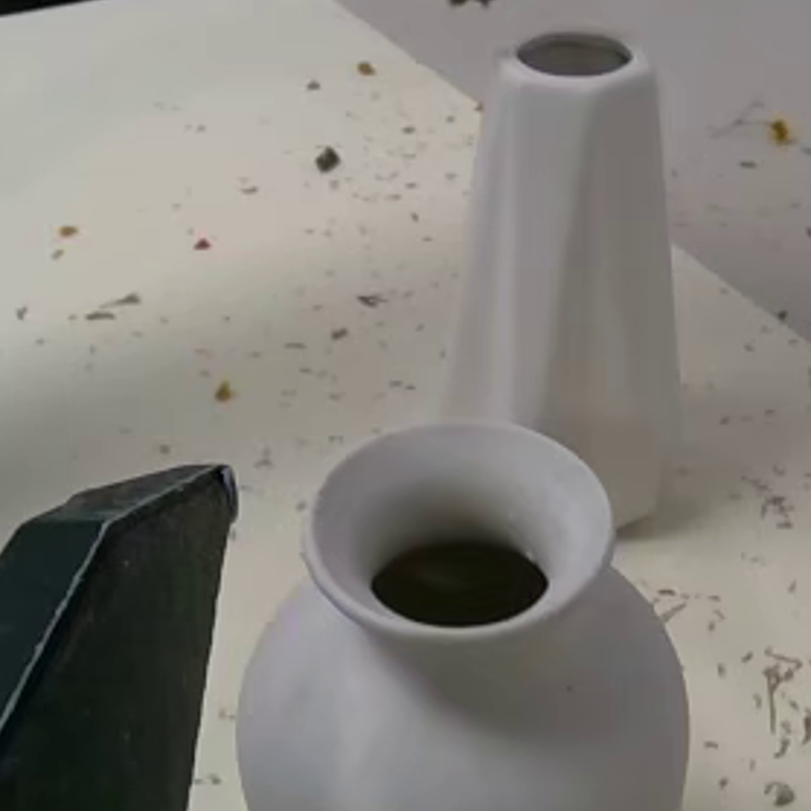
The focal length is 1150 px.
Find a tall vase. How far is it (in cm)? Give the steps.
Position in the image: (562, 347)
Edges: (466, 280), (670, 280)
Span in the image = 670 - 466 = 204 px
Physical span ≈ 5.7 cm
Distance = focal length × physical span / span in the image = 1150 × 5.7 / 204 = 32.1 cm
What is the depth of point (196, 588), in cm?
9.3
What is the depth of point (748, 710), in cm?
30.8
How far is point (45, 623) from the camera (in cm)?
6.7
